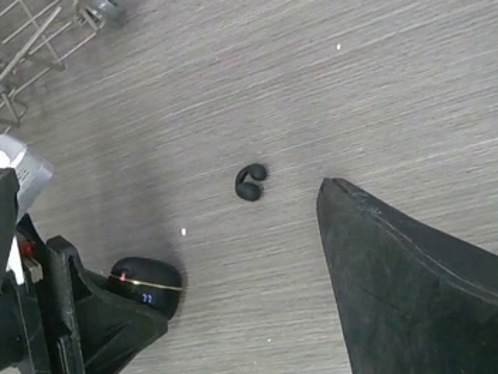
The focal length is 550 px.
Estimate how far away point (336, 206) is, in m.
0.136
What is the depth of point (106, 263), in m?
0.436
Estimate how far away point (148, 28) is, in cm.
45.9
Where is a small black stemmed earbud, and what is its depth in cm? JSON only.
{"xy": [247, 191], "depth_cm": 37.8}
